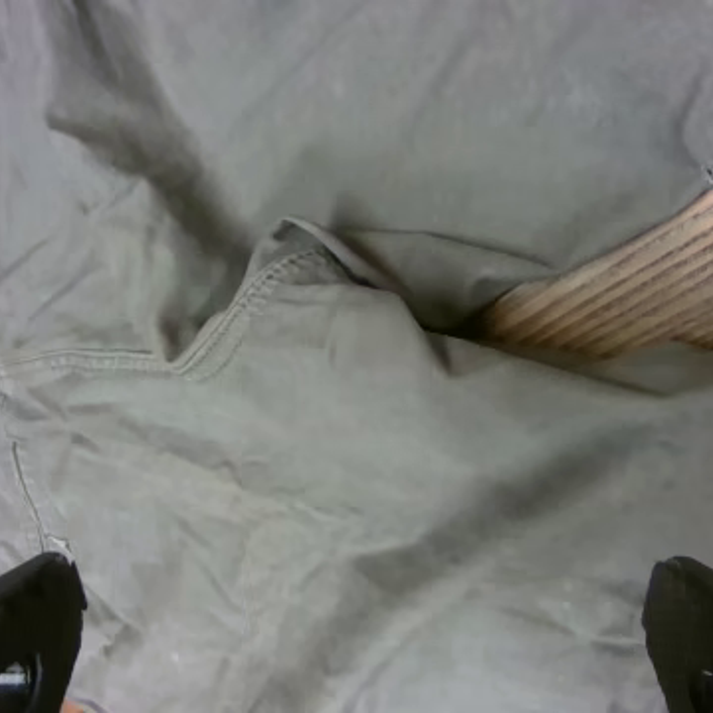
fingertip distance (the cloth at pixel x=365, y=506) (millimetres)	176
